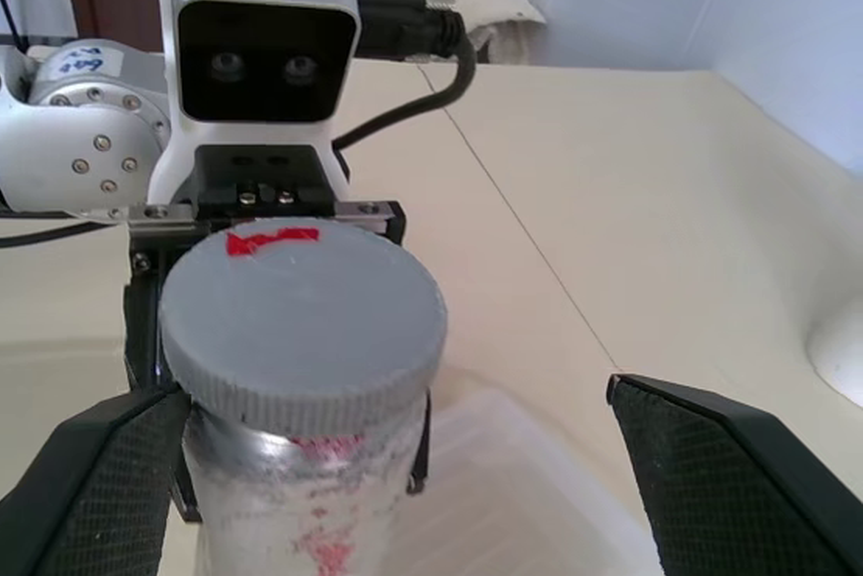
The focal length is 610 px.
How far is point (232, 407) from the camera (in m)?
0.091
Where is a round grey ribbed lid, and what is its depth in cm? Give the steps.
Position in the image: (305, 327)
Opposite edges: (162, 327), (445, 327)
Size in pixels = 445 - 162 = 283 px
Actual size ≈ 4.5 cm
Distance = focal length · actual size / size in pixels = 610 · 4.5 / 283 = 9.7 cm
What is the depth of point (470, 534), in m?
0.294
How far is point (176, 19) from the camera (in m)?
0.132
